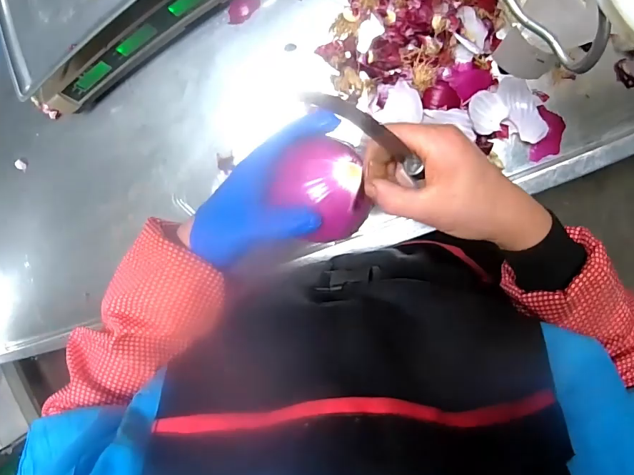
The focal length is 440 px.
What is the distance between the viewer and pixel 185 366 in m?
0.284

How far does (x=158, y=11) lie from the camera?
0.442m

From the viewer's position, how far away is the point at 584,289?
268 mm

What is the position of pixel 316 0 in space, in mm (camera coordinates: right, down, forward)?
(4, -281, 470)

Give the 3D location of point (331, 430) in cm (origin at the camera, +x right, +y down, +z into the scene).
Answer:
(0.9, 9.4, 20.0)

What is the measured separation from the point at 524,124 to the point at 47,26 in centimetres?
59.0

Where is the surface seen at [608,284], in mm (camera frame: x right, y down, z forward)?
(209, 34, 262)

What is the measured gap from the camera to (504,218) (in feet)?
0.916

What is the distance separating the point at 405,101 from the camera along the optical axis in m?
0.445

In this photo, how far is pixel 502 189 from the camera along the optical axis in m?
0.280

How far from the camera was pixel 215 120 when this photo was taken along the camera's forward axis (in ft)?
1.713

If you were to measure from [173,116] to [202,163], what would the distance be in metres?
0.076

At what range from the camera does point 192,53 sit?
0.511 meters

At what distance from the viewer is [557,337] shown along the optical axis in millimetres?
247
